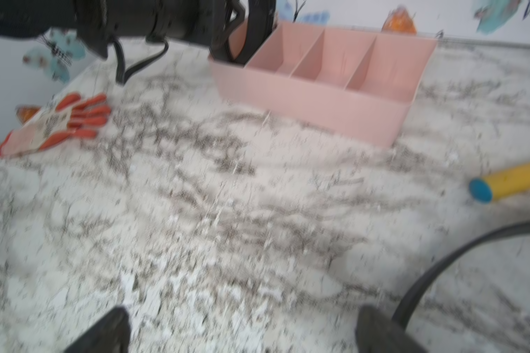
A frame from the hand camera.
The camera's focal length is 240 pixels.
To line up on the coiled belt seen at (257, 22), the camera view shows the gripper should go up.
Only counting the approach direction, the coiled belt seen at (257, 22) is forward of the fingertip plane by 34.7 cm.
